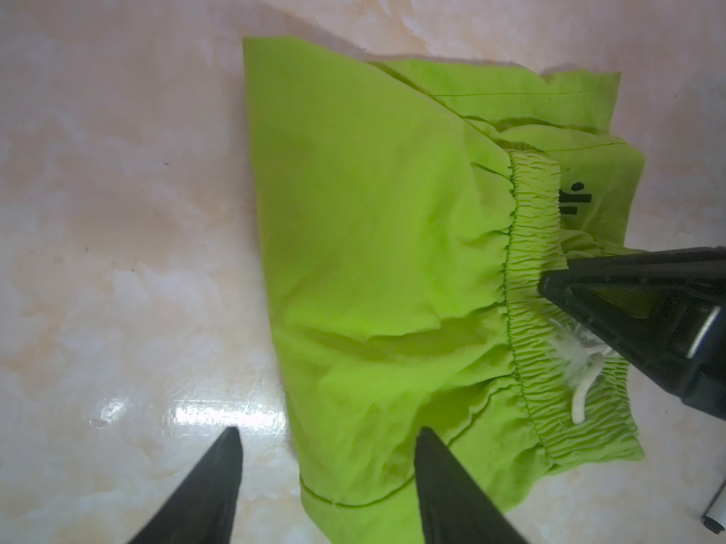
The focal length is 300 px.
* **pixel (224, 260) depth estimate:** 170 mm
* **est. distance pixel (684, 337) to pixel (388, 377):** 137 mm
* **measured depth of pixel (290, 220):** 163 mm
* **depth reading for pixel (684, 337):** 156 mm
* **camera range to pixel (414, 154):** 182 mm
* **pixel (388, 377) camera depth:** 187 mm
